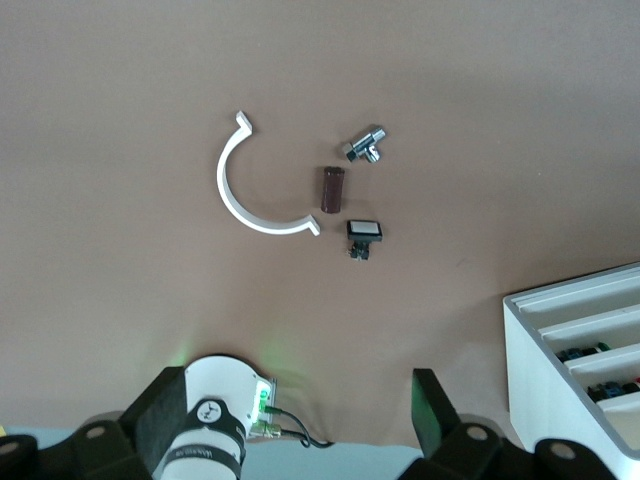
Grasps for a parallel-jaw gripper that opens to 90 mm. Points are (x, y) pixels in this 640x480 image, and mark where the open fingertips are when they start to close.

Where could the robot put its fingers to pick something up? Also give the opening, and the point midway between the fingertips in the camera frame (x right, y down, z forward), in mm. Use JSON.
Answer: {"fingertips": [[356, 129], [376, 166]], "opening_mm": 60, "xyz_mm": [59, -131, 530]}

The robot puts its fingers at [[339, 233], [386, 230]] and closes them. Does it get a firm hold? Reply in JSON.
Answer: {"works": true}

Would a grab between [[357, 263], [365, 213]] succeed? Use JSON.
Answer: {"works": true}

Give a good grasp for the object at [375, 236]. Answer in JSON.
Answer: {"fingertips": [[342, 236], [384, 231]]}

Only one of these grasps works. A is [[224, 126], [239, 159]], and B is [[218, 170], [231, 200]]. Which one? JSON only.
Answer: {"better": "A", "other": "too_narrow"}

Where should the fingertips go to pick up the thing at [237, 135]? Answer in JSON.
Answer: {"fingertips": [[224, 208], [242, 197]]}

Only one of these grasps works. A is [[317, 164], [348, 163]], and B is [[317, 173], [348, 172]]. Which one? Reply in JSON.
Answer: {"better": "B", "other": "slips"}

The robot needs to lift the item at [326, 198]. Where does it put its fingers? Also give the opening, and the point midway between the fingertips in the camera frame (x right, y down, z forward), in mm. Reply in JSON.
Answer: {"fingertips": [[315, 189], [348, 189]], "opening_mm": 47, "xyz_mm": [12, -78, 558]}

